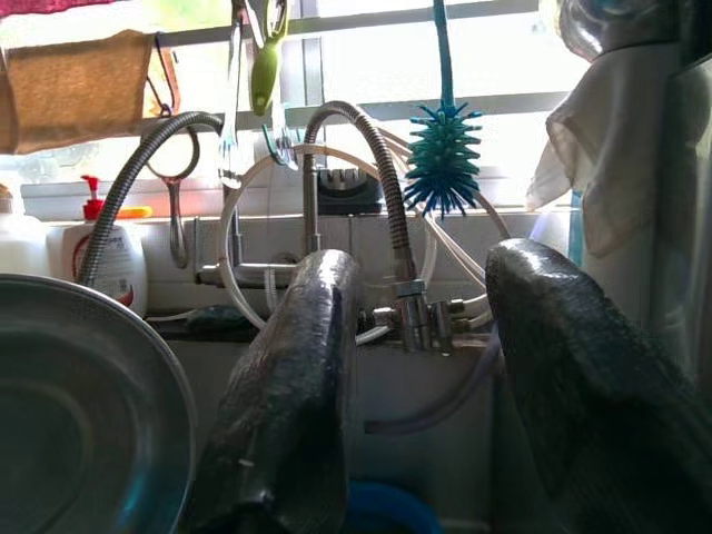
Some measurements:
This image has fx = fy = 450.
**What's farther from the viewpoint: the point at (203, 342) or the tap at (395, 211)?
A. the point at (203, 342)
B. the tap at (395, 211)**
A

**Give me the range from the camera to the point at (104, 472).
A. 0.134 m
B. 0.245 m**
B

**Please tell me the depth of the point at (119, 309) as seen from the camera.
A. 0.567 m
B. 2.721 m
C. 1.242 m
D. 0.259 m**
D

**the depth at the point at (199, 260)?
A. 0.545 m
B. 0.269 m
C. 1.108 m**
A

